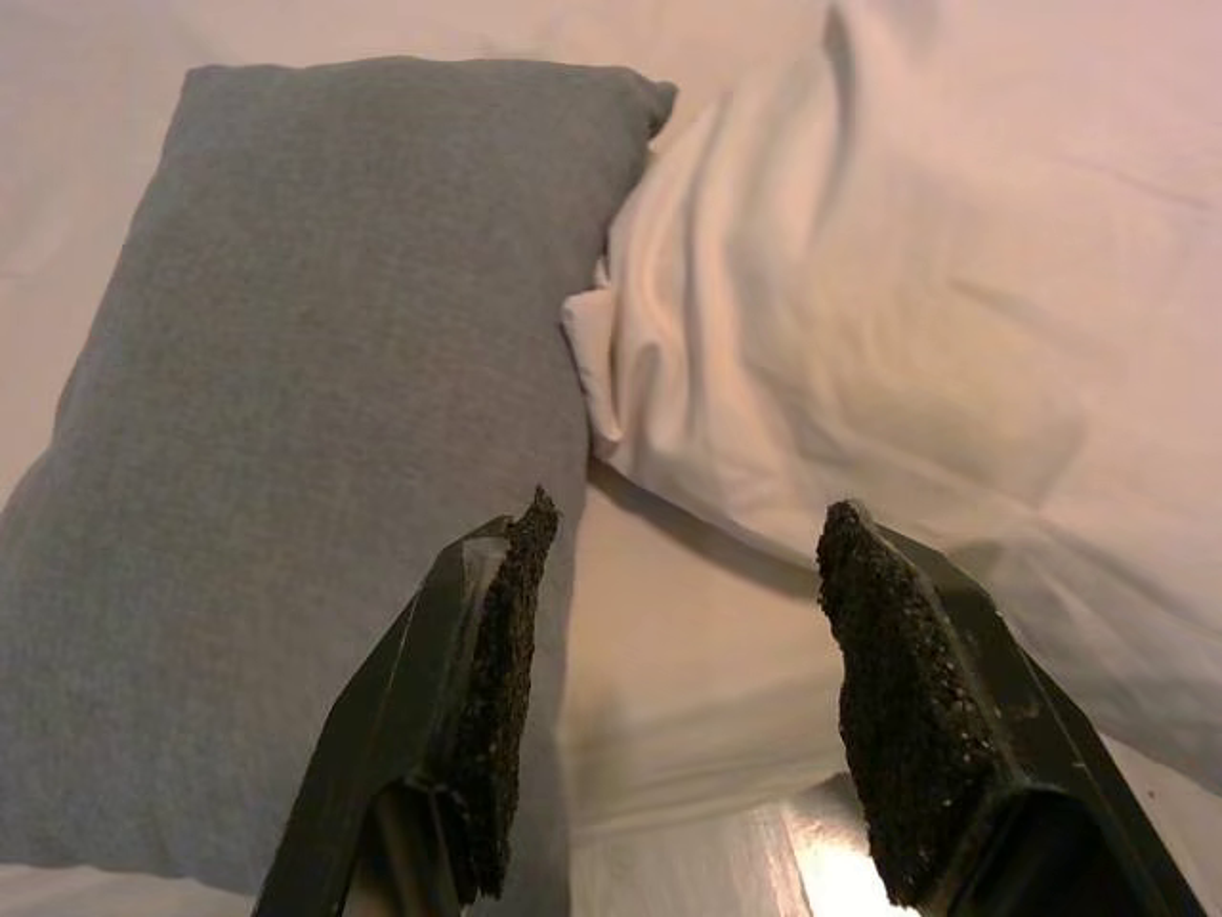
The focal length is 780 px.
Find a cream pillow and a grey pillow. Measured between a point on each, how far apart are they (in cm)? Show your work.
Cream pillow: pixel (917, 325), depth ≈ 25.8 cm
Grey pillow: pixel (308, 383), depth ≈ 26.4 cm
Offset in the image plane ≈ 20.6 cm
Depth offset = 26.4 − 25.8 = 0.6 cm
Straight-line distance = √(offset in the image plane² + depth offset²) = √(20.6² + 0.6²) = 20.6 cm
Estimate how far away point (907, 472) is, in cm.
25.9
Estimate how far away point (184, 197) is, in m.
0.324
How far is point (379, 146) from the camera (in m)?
0.319
